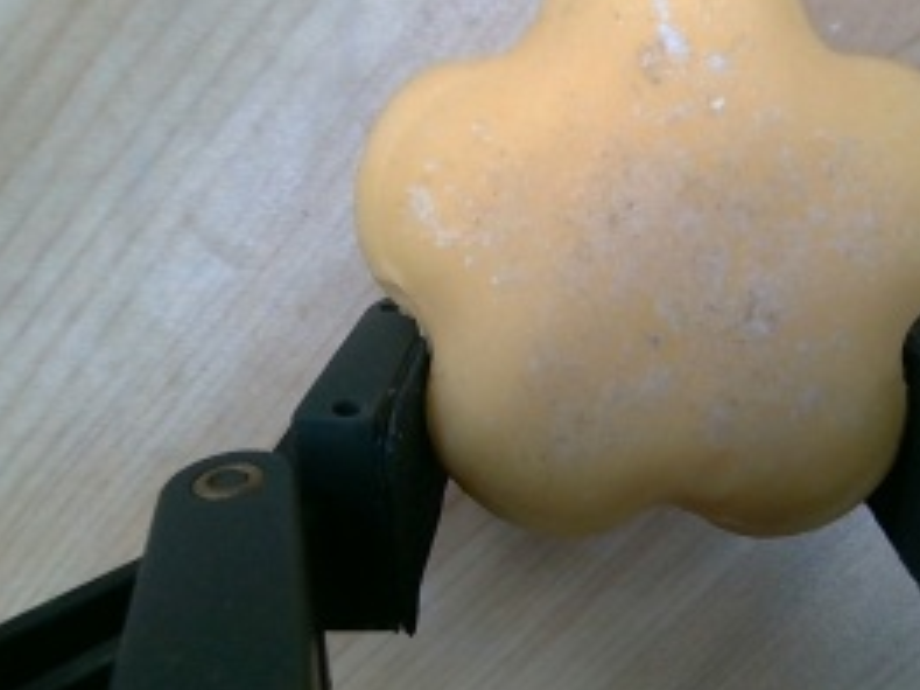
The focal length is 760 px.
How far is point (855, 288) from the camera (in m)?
0.075
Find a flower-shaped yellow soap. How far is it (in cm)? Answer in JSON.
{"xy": [676, 194], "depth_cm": 7.2}
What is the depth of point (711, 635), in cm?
12.1
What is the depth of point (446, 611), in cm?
12.2
